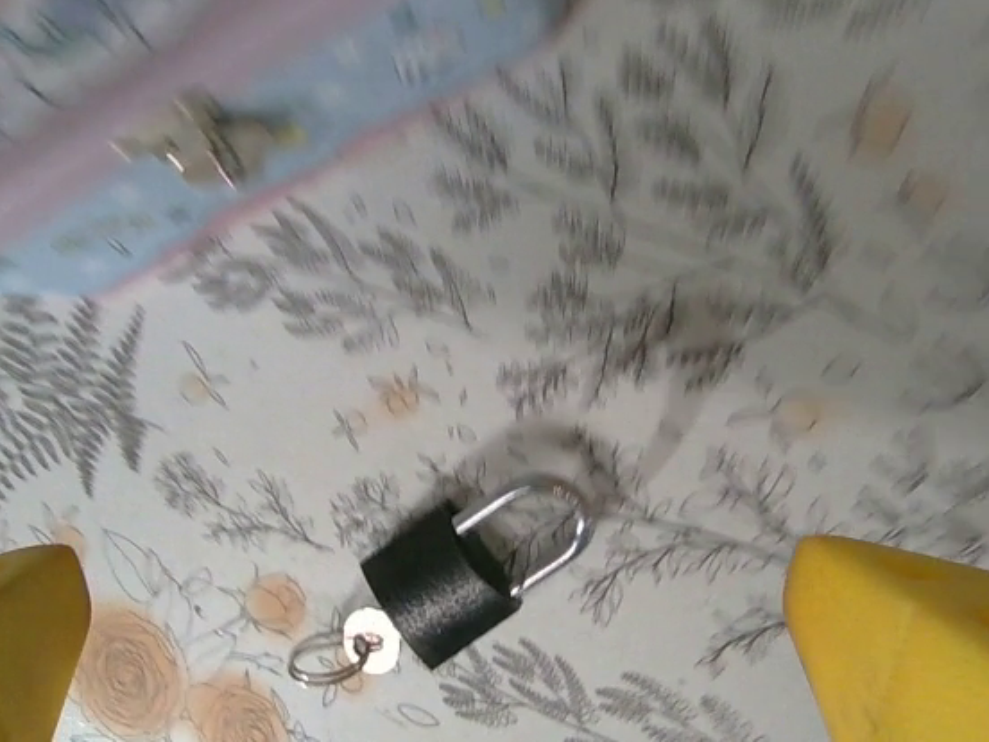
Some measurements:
To line the hand up with the silver key seen at (371, 635), how far left or right, and how far up or down? I need it in mm. Tell me briefly. Adjust 16 millimeters to the left and 87 millimeters down.
Would moving the gripper 47 millimeters in its pointing direction leave it still before the metal latch seen at (190, 146)? Yes
Is the separation between the small padlock seen at (436, 583) and the tool tip below 190 millimeters? Yes
For the next grasp on the metal latch seen at (190, 146), shift left or shift right? Tell me briefly. For the metal latch seen at (190, 146), it's left.
The silvery shackle seen at (545, 522), left or right of the fingertips, and how much? I need it in mm. Tell me briefly. About 29 millimeters to the right.
